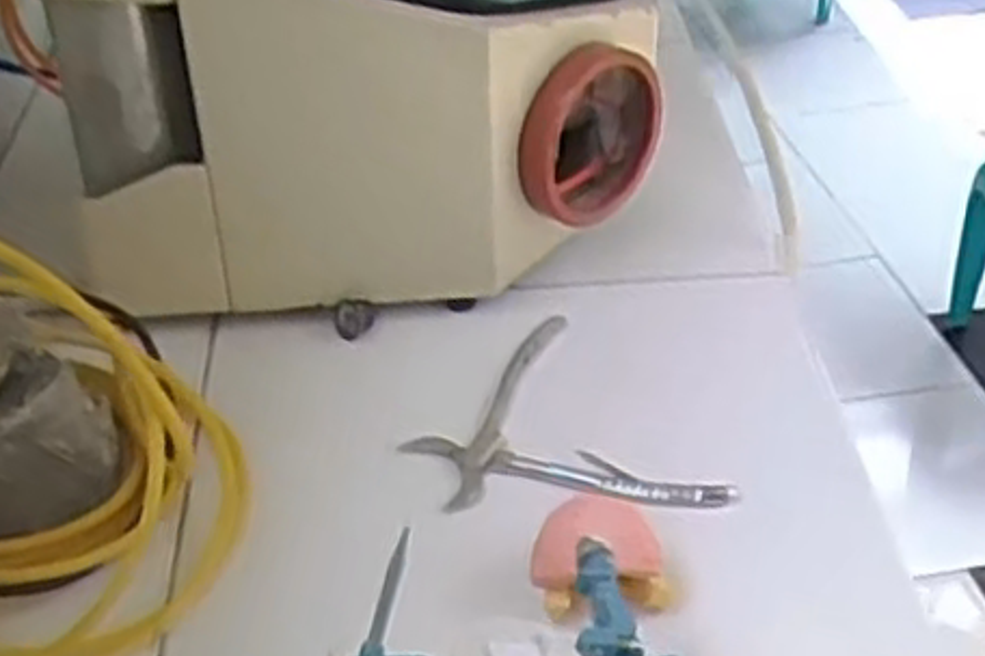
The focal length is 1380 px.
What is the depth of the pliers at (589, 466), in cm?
81.6
